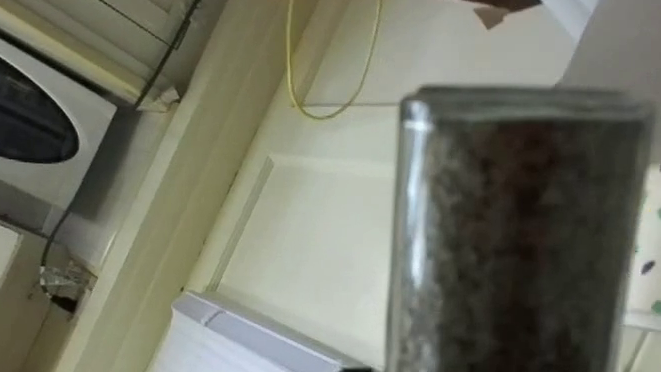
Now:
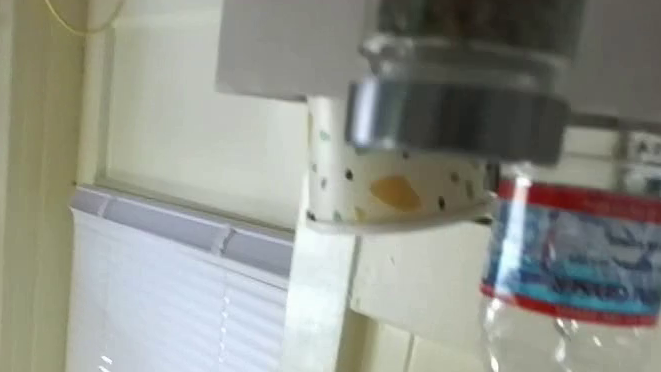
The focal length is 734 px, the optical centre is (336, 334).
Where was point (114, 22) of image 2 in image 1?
[275, 157]
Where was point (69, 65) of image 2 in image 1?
[219, 183]
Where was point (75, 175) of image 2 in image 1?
[186, 282]
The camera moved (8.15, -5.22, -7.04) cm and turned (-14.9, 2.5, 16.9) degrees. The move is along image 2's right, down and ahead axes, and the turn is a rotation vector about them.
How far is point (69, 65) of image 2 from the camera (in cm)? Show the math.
Match in image 1: (219, 183)
Lens distortion: small
Without the rotation = (219, 183) rotated by (14.9, -2.5, -16.9) degrees = (102, 20)
Parallax in y = 20 - 65 = -45 px
Pixels from centre = 20 - 334 = -314 px
Depth = (focal length · move down - pixels from centre · move ahead) / parallax = (734 · (-5.22) - (-314) · (-7.04)) / (-45) = (-3831.48 - 2210.56) / (-45) = -6042.04 / (-45) = 134.3 cm
